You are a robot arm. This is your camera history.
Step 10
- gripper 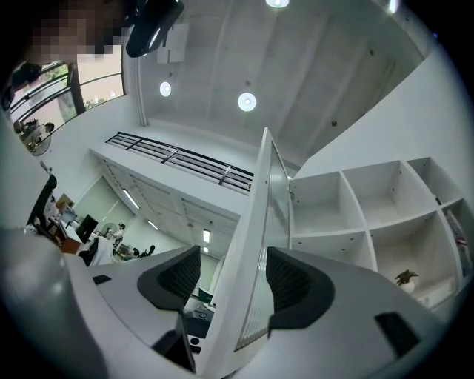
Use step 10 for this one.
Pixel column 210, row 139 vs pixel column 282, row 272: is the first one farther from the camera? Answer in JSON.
{"answer": true}
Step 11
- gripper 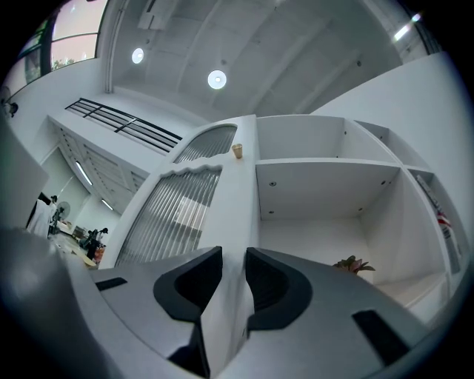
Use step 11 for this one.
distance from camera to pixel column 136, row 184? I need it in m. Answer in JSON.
{"answer_m": 2.22}
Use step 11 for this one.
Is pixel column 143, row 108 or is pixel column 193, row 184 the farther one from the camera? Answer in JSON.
{"answer": "pixel column 143, row 108"}
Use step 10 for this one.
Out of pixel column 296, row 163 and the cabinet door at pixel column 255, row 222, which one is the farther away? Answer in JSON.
{"answer": "pixel column 296, row 163"}
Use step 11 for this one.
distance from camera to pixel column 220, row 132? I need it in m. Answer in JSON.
{"answer_m": 0.35}
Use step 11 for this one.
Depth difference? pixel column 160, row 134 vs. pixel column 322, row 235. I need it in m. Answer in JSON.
{"answer_m": 1.85}
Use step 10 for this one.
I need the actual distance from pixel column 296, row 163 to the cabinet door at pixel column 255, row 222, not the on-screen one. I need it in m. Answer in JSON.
{"answer_m": 4.22}
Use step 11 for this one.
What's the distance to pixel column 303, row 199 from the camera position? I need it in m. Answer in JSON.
{"answer_m": 0.26}
